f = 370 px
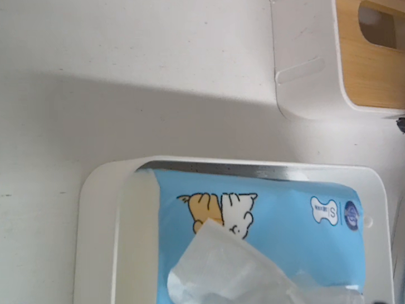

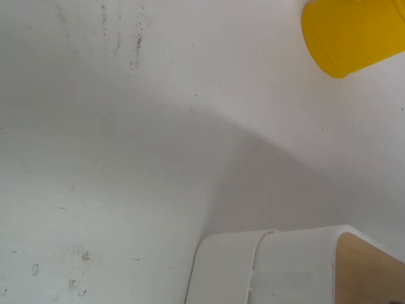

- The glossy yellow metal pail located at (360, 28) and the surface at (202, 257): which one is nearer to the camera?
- The surface at (202, 257).
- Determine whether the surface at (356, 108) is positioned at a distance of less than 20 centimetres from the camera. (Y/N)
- N.
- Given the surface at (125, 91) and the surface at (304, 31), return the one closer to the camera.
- The surface at (125, 91).
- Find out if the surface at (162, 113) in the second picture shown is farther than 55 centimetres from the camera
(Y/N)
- N.
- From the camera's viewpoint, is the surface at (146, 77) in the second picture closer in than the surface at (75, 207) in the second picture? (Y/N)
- N.
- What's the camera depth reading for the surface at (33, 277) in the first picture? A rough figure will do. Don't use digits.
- Nineteen centimetres.
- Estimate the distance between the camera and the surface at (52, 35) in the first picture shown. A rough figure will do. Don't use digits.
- Nineteen centimetres.
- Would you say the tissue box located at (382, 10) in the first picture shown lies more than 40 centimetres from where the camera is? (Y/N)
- N.
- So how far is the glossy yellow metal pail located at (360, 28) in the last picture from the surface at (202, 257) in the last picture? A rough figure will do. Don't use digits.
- Twenty-five centimetres.
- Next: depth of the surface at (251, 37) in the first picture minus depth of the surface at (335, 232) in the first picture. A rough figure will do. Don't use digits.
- Seven centimetres.
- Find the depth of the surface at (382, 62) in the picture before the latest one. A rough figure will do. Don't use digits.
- Twenty-six centimetres.
